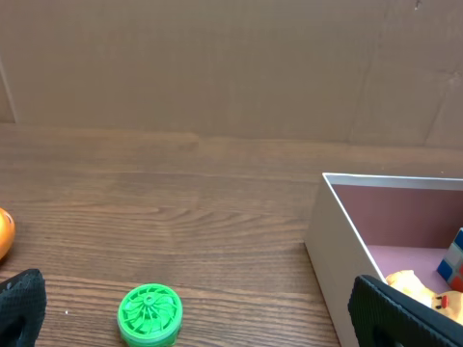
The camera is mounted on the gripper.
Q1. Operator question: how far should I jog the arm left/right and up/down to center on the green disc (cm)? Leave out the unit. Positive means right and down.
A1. -3.8, 13.1

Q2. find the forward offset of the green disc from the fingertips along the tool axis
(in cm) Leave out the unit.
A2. 10.0

